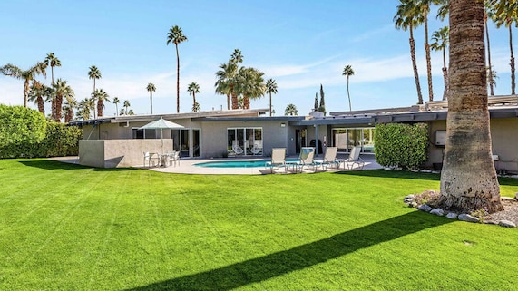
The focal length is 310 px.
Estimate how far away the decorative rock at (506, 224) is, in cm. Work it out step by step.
Edges: (498, 222), (516, 226)
Actual span ~ 35.9 cm
Span in the image = sqrt((516 - 498)**2 + (226 - 222)**2) = 18 px
Depth = focal length * actual span / span in the image = 310 * 35.9 / 18 = 618.3 cm
